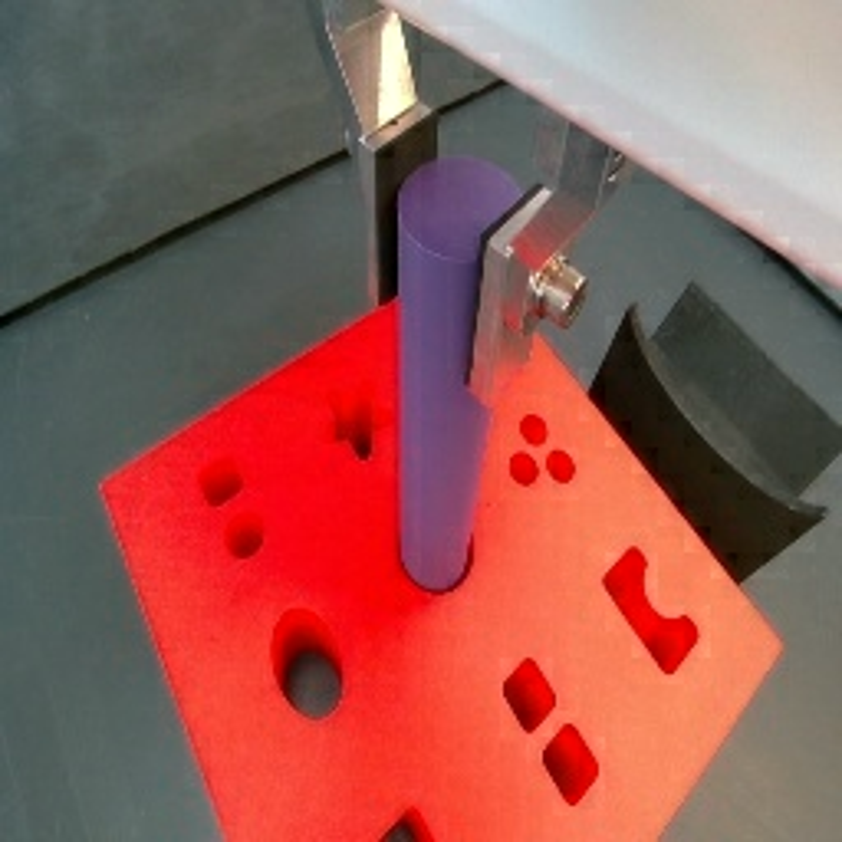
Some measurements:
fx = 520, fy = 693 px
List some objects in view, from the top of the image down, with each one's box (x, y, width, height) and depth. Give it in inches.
- black curved block: [592, 286, 250, 296], 13.3 in
- red board with holes: [105, 309, 675, 533], 8.8 in

